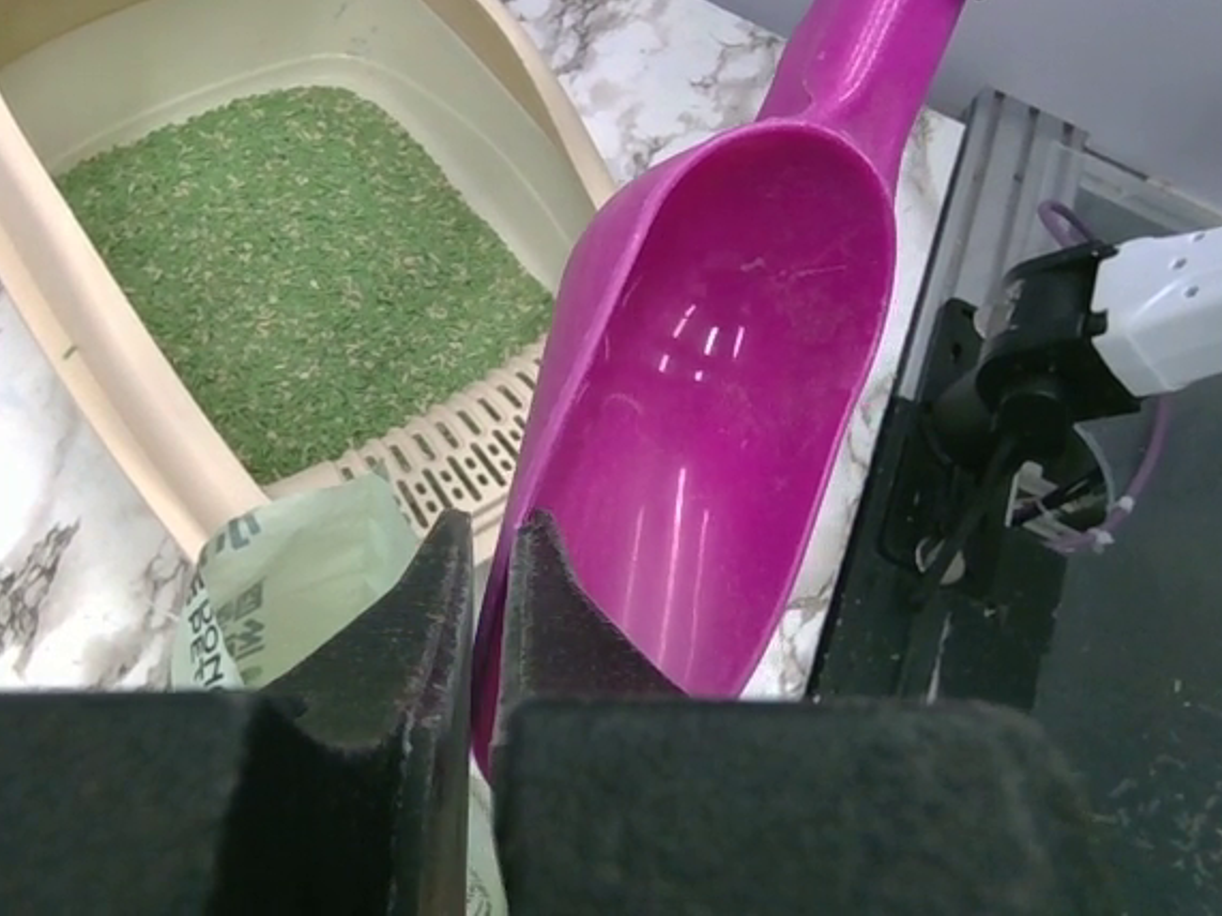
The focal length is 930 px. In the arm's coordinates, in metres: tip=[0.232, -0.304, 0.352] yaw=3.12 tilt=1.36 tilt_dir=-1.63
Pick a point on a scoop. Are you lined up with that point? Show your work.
Scoop: pixel (720, 307)
Spot straight below the gripper: (395, 777)
Gap right in the image ≈ 0.042 m
Gap up in the image ≈ 0.047 m
Image right, in the arm's axes = (cos(yaw), sin(yaw)) = (cos(3.12), sin(3.12)) = (-1.000, 0.022)
Image up, in the arm's axes = (-sin(yaw), cos(yaw)) = (-0.022, -1.000)
Move = gap right × image right + gap up × image up = 0.042 × (-1.000, 0.022) + 0.047 × (-0.022, -1.000) = (-0.043, -0.046) m
Target = tip + move = (0.232, -0.304) + (-0.043, -0.046) = (0.189, -0.350) m
Length of the move = √((-0.043)² + (-0.046)²) = 0.063 m
Lined up (within 0.02 m)? 0.063 ≥ 0.02, so no
